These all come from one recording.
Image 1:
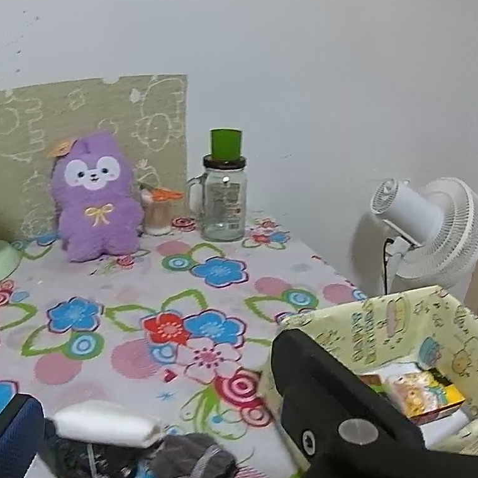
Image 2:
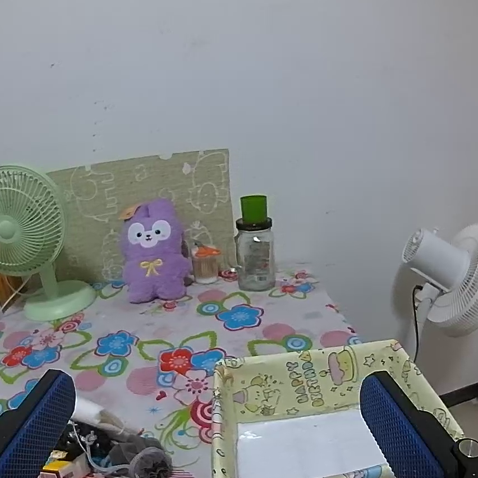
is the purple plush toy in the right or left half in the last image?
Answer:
left
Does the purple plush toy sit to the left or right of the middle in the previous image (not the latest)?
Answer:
left
